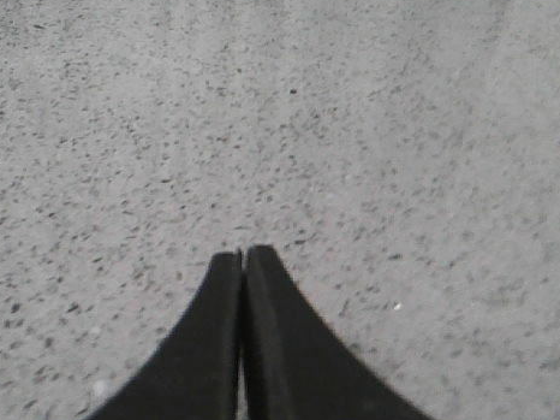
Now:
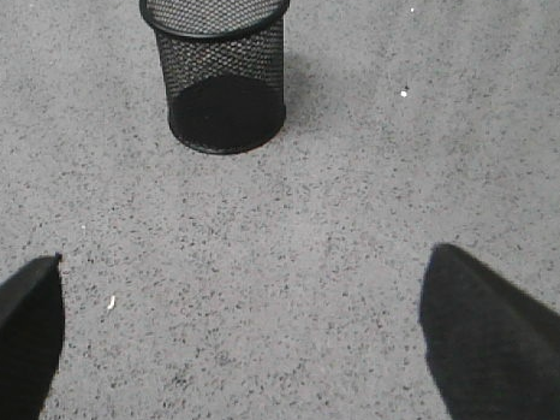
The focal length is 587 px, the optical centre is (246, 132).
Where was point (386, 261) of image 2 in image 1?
[140, 75]
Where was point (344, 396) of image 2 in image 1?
[78, 204]
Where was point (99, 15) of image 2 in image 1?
out of view
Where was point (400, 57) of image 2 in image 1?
out of view
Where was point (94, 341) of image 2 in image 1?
out of view
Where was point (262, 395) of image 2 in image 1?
out of view
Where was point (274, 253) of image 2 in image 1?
out of view
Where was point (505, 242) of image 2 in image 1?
[278, 45]
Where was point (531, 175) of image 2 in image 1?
out of view
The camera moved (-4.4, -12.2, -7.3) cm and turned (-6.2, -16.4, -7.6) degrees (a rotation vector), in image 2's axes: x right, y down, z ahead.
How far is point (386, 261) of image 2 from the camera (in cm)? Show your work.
In image 1: (140, 75)
Lens distortion: small
Corrected for the turn = (140, 75) rotated by (6.2, 16.4, 7.6) degrees = (322, 8)
Disparity in y = 8 − 261 = -253 px
Pixels from centre = 8 − 132 = -124 px
Depth = (focal length × move down − pixels from centre × move ahead) ÷ disparity = (587 × (-12.2) − (-124) × (-7.3)) ÷ (-253) = (-7161.4 − 905.2) ÷ (-253) = -8066.6 ÷ (-253) = 31.9 cm
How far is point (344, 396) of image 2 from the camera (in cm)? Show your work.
In image 1: (78, 204)
Lens distortion: small
Corrected for the turn = (78, 204) rotated by (6.2, 16.4, 7.6) degrees = (247, 127)
Disparity in y = 127 − 396 = -269 px
Pixels from centre = 127 − 132 = -5 px
Depth = (focal length × move down − pixels from centre × move ahead) ÷ disparity = (587 × (-12.2) − (-5) × (-7.3)) ÷ (-269) = (-7161.4 − 36.5) ÷ (-269) = -7197.9 ÷ (-269) = 26.8 cm
